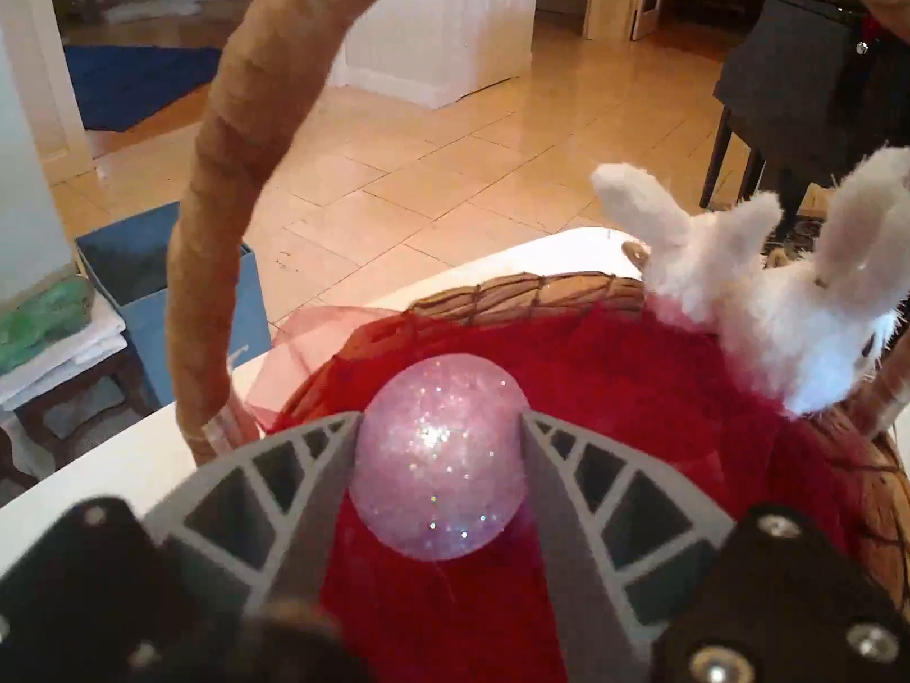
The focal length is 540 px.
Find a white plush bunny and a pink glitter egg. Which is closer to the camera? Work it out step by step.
White plush bunny: at (703, 253), depth ≈ 20.4 cm
Pink glitter egg: at (438, 477), depth ≈ 11.6 cm
Comparison: 11.6 < 20.4
Closer: pink glitter egg
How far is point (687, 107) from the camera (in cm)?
326.0
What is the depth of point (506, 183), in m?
2.355
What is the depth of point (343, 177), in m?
2.357
